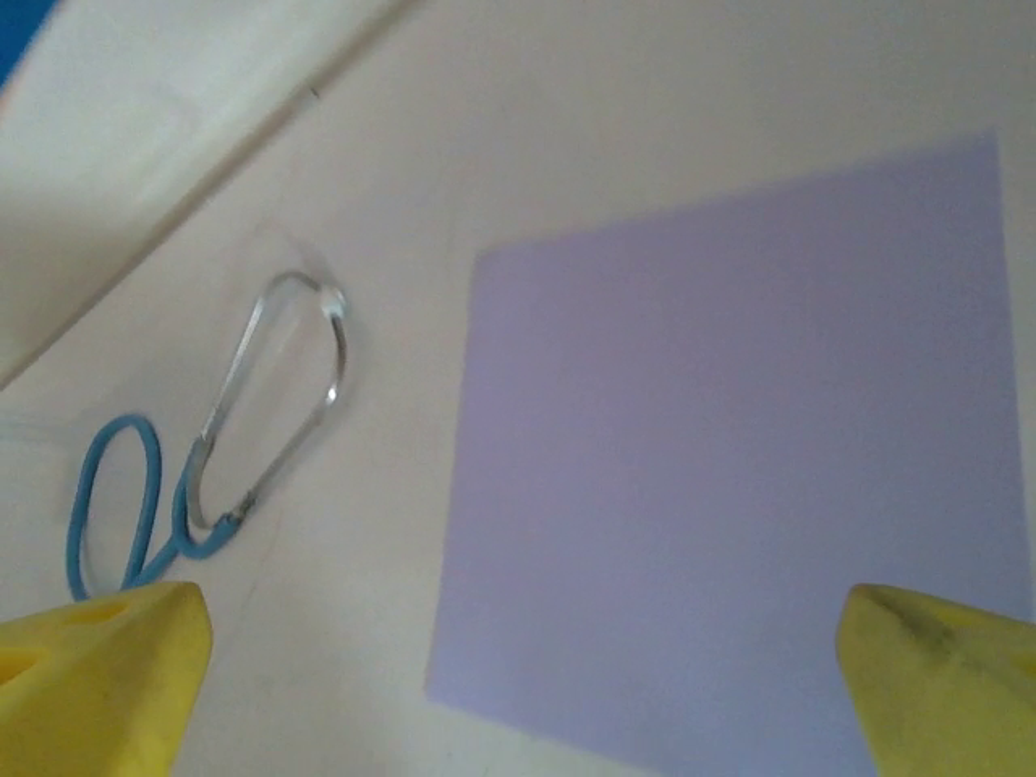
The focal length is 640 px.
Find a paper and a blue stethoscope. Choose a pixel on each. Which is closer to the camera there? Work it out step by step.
Paper: pixel (738, 411), depth ≈ 21.0 cm
Blue stethoscope: pixel (141, 570), depth ≈ 41.9 cm
Depths: 21.0 < 41.9
Closer: paper
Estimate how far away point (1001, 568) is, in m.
0.161
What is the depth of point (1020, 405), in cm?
16.6
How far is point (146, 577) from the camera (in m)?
0.402
